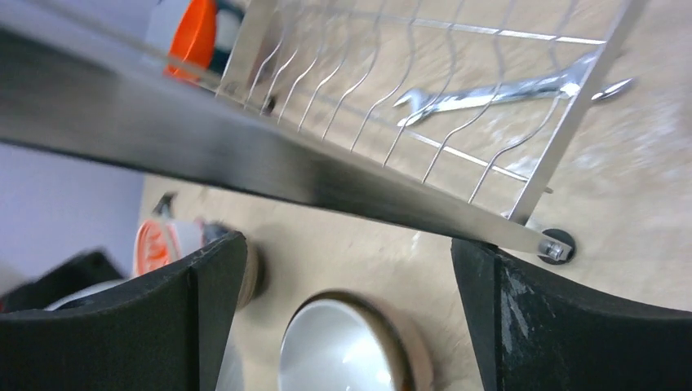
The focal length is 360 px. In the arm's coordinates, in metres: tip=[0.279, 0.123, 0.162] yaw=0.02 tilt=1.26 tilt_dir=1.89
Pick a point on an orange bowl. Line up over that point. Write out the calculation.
Orange bowl: at (195, 32)
Going straight down, the gripper lands at: (489, 259)
Gap right in the picture ≈ -0.286 m
Gap up in the picture ≈ 0.285 m
Picture right, in the arm's axes = (cos(yaw), sin(yaw)) = (cos(0.02), sin(0.02)) = (1.000, 0.020)
Picture up, in the arm's axes = (-sin(yaw), cos(yaw)) = (-0.020, 1.000)
Move = gap right × picture right + gap up × picture up = -0.286 × (1.000, 0.020) + 0.285 × (-0.020, 1.000) = (-0.292, 0.279) m
Target = tip + move = (0.279, 0.123) + (-0.292, 0.279) = (-0.013, 0.402) m
Length of the move = √((-0.292)² + 0.279²) = 0.404 m
Lined up to begin with (within 0.02 m)? 0.404 ≥ 0.02, so no
